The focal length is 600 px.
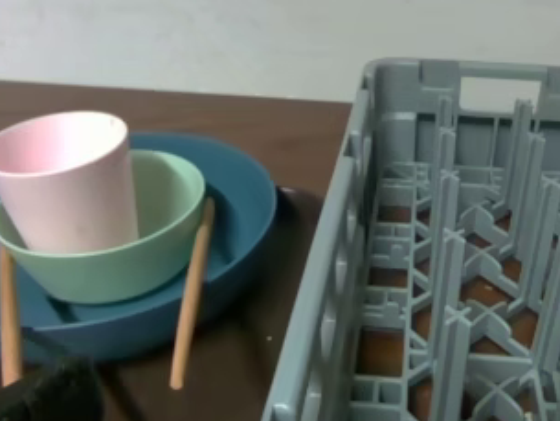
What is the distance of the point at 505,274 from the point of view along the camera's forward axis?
36.3 cm

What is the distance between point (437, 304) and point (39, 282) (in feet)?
0.725

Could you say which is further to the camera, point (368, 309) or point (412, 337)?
point (368, 309)

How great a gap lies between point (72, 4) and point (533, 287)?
52.6 centimetres

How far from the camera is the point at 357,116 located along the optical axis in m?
0.349

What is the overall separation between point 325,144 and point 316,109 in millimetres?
79

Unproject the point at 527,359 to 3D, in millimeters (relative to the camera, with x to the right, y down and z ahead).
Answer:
(125, 76, 288)

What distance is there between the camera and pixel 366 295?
0.353 m

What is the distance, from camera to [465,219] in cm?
40.2

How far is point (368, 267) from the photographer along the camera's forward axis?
1.199 ft

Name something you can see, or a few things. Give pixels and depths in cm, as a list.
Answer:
- cup (63,179): 32.2 cm

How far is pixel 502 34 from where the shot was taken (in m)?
0.547

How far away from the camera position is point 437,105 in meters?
0.439

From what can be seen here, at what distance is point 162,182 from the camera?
39.9 centimetres

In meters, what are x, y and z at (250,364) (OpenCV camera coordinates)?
(-0.014, 0.081, 0.326)

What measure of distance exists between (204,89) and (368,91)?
0.301 meters

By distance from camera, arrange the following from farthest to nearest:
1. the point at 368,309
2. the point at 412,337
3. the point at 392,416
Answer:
the point at 368,309
the point at 412,337
the point at 392,416

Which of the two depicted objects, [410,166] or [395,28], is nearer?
[410,166]
